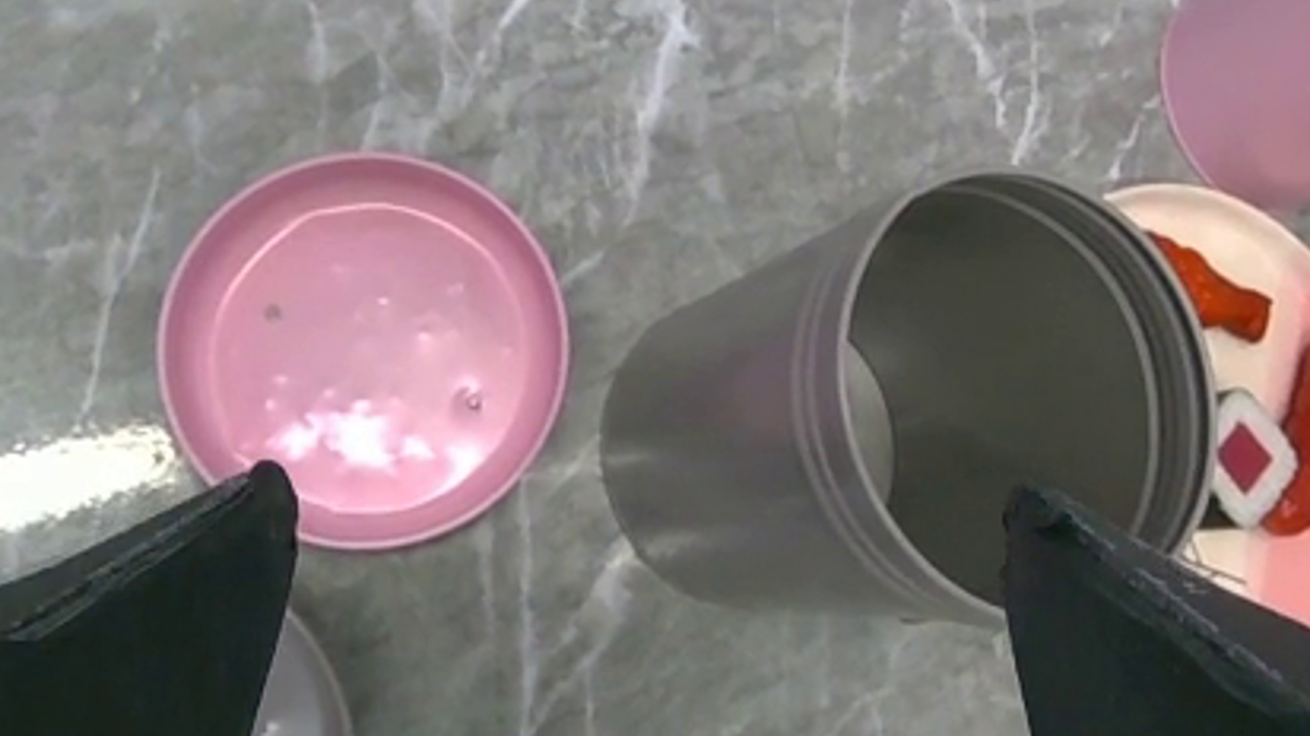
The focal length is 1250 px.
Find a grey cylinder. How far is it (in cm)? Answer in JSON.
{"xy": [819, 433], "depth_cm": 26.7}
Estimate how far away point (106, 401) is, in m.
0.35
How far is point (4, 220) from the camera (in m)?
0.34
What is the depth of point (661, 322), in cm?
40.4
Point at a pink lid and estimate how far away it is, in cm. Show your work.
Position in the image: (363, 318)
Edge pixels: (196, 236), (535, 455)
Size in the image = sqrt((535 - 196)^2 + (455 - 236)^2) = 404 px
Actual size: about 11.3 cm
Distance = focal length * actual size / size in the image = 1250 * 11.3 / 404 = 35.0 cm
